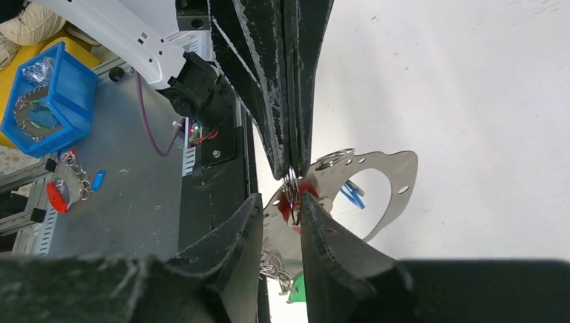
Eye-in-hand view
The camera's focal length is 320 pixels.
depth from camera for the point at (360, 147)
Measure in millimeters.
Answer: 473
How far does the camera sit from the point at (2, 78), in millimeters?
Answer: 2155
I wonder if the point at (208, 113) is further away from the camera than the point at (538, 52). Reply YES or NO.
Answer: YES
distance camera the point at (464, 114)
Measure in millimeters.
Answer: 432
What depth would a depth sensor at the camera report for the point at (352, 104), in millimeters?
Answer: 509
